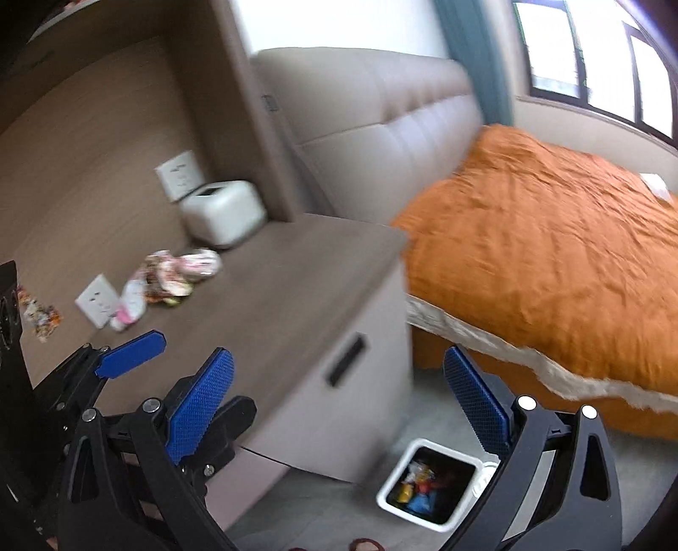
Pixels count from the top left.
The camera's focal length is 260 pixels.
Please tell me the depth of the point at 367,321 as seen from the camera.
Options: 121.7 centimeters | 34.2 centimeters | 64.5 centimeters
34.2 centimeters
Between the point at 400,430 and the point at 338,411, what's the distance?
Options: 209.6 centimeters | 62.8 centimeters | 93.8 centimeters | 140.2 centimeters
62.8 centimeters
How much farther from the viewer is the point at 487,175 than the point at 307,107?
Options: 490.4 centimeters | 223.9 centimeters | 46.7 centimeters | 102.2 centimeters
46.7 centimeters
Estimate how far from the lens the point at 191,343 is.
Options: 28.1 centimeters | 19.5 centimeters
28.1 centimeters
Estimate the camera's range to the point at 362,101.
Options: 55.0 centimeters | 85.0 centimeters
55.0 centimeters
